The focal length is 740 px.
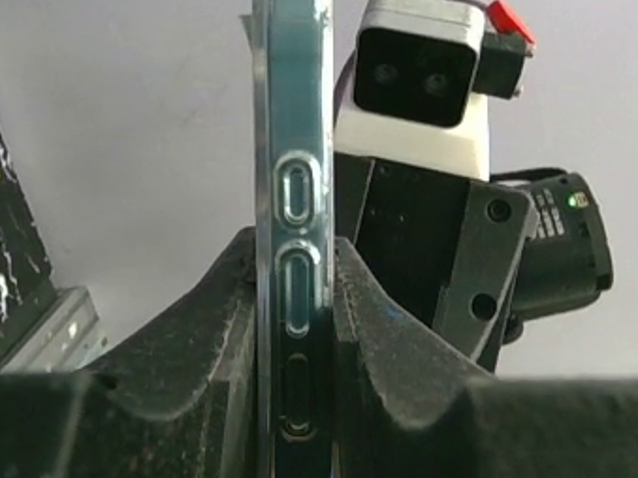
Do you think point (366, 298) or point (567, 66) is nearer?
point (366, 298)

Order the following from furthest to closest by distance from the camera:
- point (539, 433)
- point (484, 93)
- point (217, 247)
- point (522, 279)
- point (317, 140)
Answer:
point (217, 247), point (522, 279), point (484, 93), point (317, 140), point (539, 433)

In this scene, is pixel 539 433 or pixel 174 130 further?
pixel 174 130

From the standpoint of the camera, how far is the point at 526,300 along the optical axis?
1.107 ft

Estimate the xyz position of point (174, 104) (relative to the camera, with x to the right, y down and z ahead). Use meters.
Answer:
(-0.143, -0.133, 0.717)

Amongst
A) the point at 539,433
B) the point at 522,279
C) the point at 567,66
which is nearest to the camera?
the point at 539,433

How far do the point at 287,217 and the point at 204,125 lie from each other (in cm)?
64.6

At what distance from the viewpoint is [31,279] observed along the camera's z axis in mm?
714

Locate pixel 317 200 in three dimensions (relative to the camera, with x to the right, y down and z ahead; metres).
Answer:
(0.000, -0.005, 0.097)

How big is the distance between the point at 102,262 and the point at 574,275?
1.896 feet

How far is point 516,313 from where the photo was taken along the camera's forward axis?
0.350 metres

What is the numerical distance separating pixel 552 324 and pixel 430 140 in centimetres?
57.3

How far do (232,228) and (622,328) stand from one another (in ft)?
1.380

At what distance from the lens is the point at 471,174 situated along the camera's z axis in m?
0.266

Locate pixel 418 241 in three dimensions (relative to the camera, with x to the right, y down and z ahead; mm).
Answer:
(34, 1, 258)

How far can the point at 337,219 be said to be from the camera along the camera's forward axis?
24.7cm

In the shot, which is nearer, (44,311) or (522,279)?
(522,279)

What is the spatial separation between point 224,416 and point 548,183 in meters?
0.290

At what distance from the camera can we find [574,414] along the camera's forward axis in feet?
0.113

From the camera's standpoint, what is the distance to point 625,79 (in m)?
0.675

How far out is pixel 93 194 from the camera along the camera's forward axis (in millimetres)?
759

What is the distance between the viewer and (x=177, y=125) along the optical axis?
725 mm

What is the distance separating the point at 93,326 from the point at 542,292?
0.601 m
